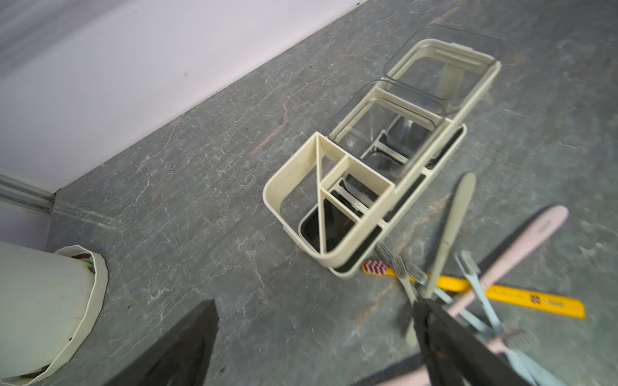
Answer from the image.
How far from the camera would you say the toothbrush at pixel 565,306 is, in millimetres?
178 millimetres.
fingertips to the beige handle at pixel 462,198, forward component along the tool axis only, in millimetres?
147 millimetres.
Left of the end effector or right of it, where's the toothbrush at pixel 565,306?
Right.
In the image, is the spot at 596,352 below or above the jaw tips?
Below.
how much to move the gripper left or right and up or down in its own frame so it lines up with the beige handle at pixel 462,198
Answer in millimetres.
Right 166 millimetres, then down 28 millimetres.
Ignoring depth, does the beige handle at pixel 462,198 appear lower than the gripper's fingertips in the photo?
No.
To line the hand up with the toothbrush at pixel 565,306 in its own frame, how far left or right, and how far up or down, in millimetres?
Right 209 millimetres, then down 73 millimetres.
